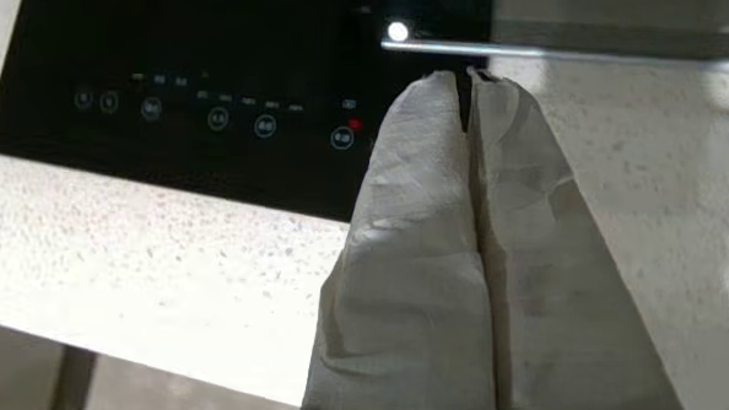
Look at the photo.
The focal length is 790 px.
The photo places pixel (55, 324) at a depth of nineteen inches.
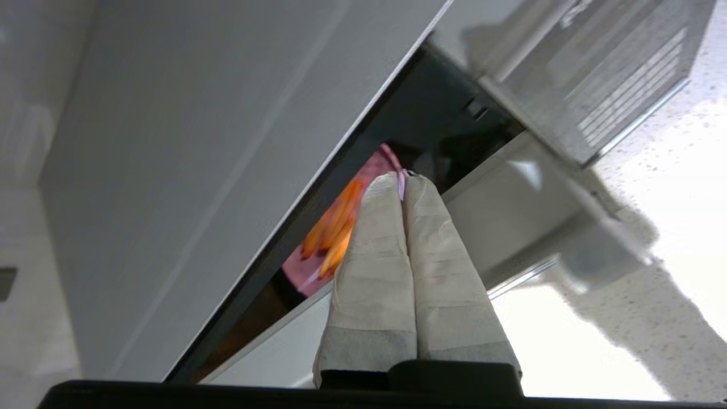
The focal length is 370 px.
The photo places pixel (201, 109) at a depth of eight inches.
